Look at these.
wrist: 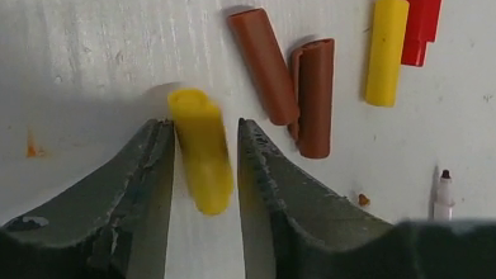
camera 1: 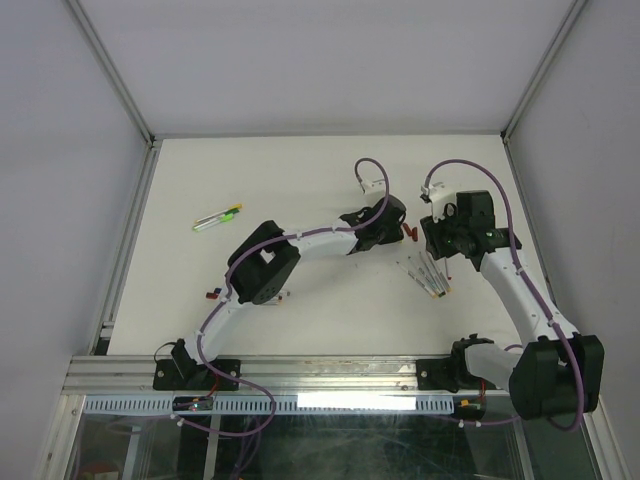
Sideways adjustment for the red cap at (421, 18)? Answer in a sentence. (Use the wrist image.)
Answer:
The off-center distance of the red cap at (421, 18) from the gripper centerline is 8.3 cm to the right.
